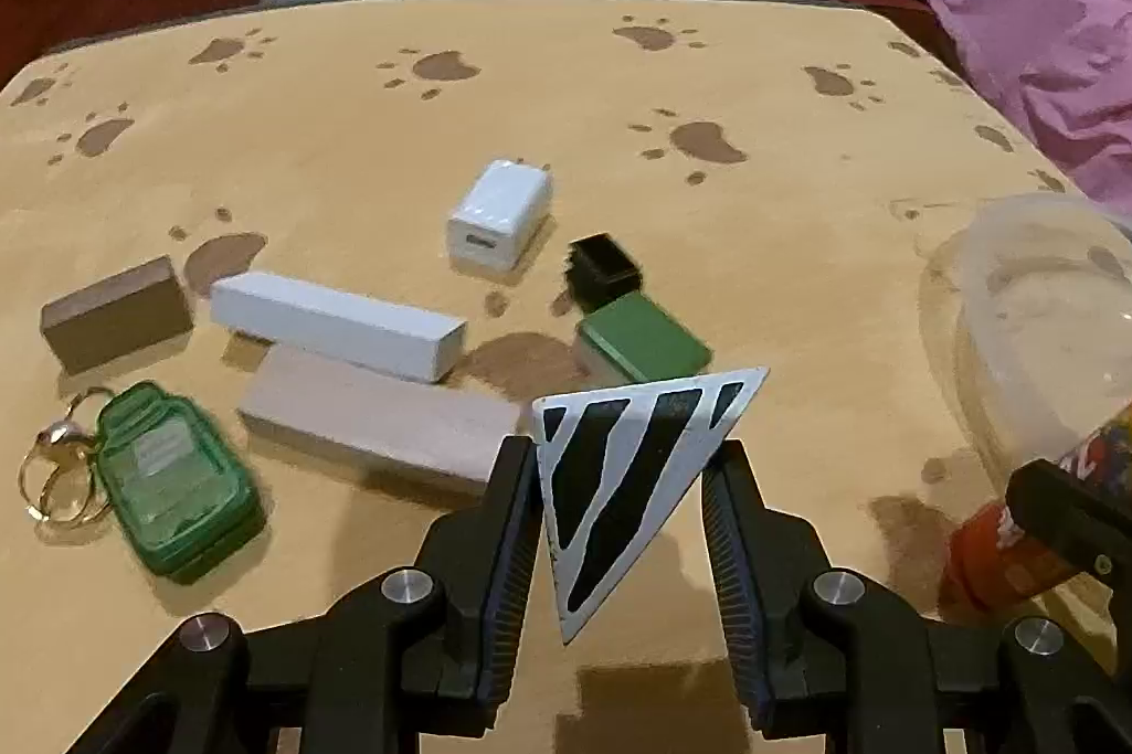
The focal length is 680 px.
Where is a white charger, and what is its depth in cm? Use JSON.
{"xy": [497, 213], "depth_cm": 26.2}
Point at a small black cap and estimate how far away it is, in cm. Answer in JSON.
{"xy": [602, 267], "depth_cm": 24.4}
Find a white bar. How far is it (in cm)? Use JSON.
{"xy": [335, 321], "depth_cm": 20.7}
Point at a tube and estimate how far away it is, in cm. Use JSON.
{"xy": [1113, 470], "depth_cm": 12.7}
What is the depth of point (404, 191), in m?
0.298
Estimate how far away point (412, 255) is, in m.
0.268
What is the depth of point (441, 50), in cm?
40.6
